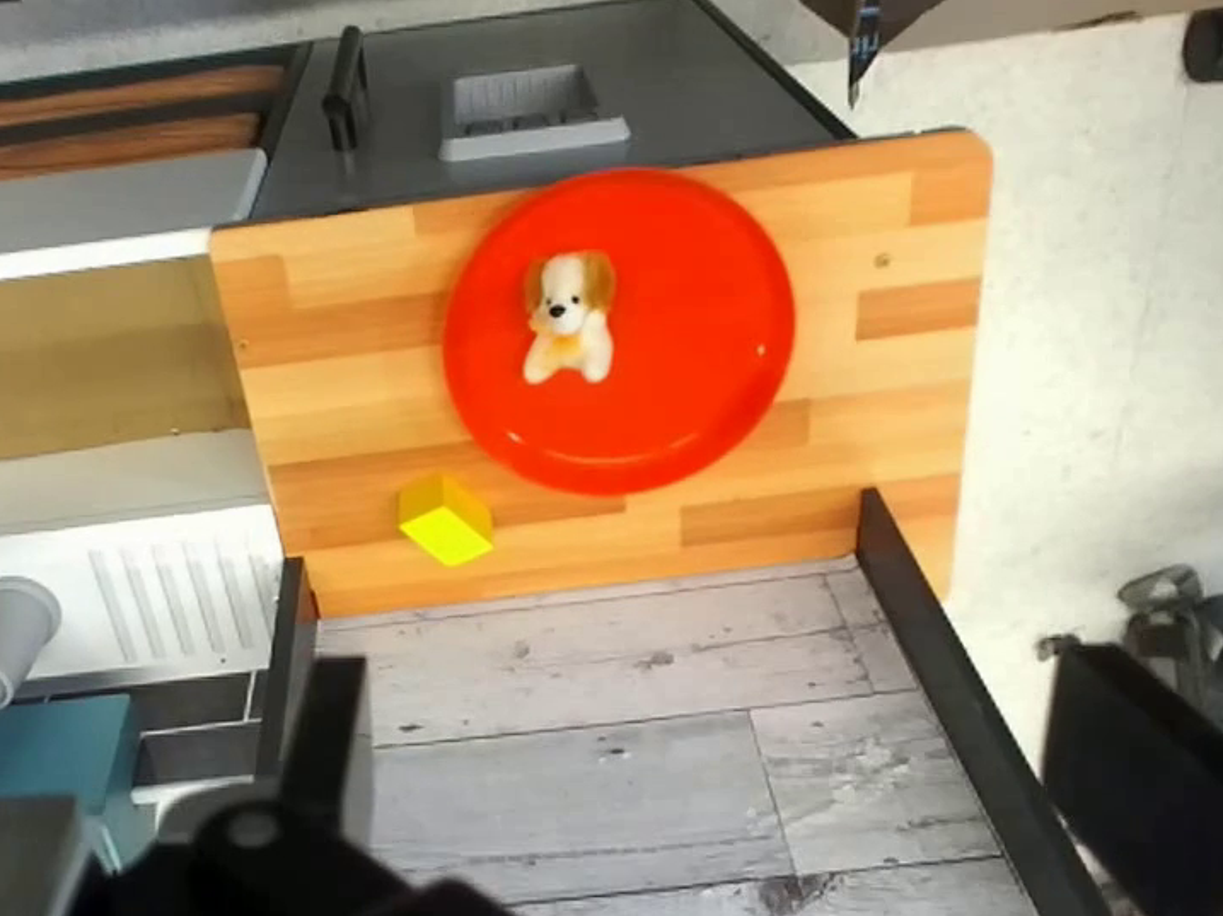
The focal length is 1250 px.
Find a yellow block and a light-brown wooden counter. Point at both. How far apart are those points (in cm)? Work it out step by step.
Yellow block: at (444, 521), depth ≈ 69.8 cm
Light-brown wooden counter: at (913, 290), depth ≈ 63.3 cm
Difference across the image ≈ 26.6 cm
Depth difference = 69.8 - 63.3 = 6.5 cm
Distance = sqrt(difference across the image^2 + depth difference^2) = sqrt(26.6^2 + 6.5^2) = 27.4 cm
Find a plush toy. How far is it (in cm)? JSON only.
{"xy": [570, 319], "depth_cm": 58.7}
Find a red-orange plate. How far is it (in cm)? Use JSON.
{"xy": [700, 319], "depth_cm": 63.7}
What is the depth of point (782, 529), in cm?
71.4
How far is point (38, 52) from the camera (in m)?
1.100
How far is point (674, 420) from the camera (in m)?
0.666
